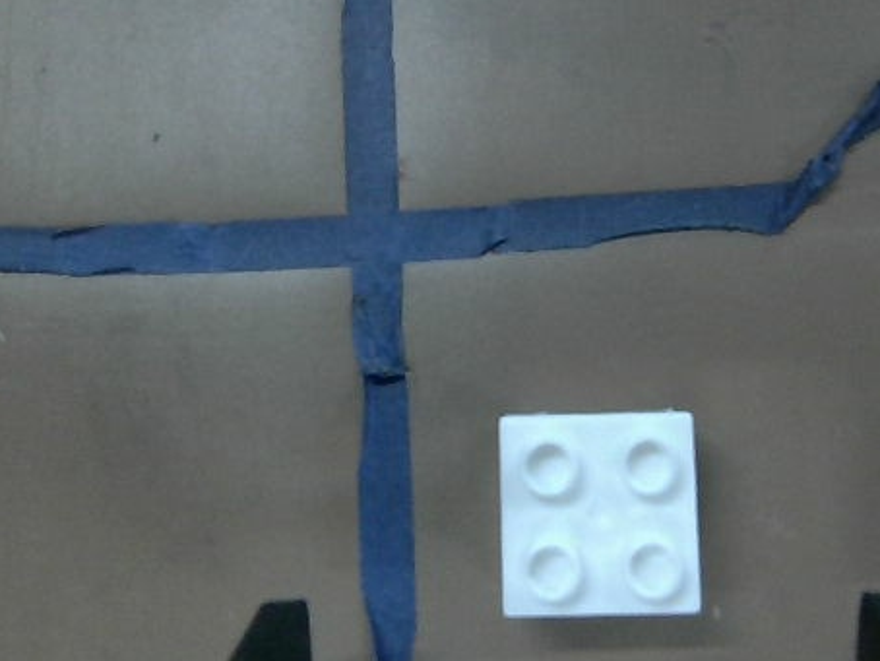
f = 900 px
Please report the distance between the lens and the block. Somewhere near 0.147 m.
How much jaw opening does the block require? Around 0.031 m across.
